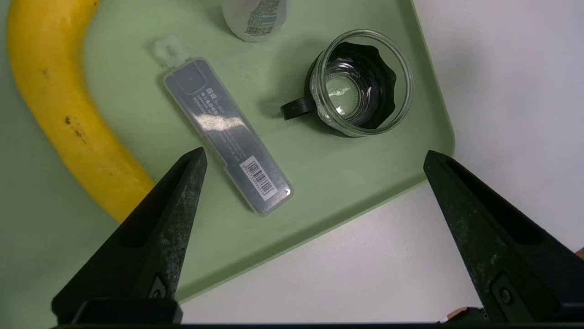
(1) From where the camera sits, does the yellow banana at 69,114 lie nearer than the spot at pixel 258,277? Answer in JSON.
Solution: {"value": true}
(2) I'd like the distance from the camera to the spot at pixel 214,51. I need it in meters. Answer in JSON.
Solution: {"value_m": 0.229}
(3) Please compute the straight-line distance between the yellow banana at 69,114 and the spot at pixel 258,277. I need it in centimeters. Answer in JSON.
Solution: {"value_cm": 17.5}
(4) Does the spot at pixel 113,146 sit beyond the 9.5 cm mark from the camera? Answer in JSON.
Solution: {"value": true}
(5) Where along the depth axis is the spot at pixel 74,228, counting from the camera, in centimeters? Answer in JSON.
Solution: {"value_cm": 20.2}
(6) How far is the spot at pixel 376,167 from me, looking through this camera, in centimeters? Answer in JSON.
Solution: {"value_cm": 26.9}
